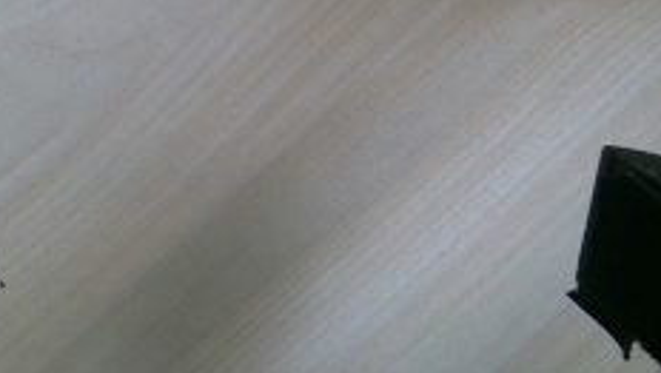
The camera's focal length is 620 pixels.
(1) From the camera's point of view, is point (551, 345) or point (47, 66) farther away?
Options: point (551, 345) | point (47, 66)
Solution: point (551, 345)
(2) How far off is point (323, 103) from the table at (166, 49)?
Options: 4.5 cm | 2.1 cm
Solution: 4.5 cm
(3) Please tell me the depth of point (346, 132) as seen from the camera.
Options: 5.5 cm | 11.6 cm | 17.0 cm | 8.0 cm
Solution: 17.0 cm
